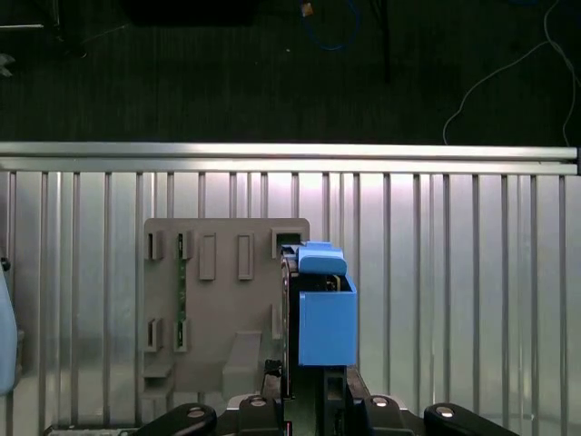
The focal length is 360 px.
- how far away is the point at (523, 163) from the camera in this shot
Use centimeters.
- 47.5 centimeters
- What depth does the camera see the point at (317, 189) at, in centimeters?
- 46.4 centimeters
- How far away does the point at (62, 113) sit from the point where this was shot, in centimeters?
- 124.9 centimeters
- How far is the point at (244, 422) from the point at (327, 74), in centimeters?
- 132.6 centimeters
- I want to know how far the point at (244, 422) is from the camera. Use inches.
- 3.8 inches
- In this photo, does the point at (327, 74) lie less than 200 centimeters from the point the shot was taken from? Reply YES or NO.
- YES
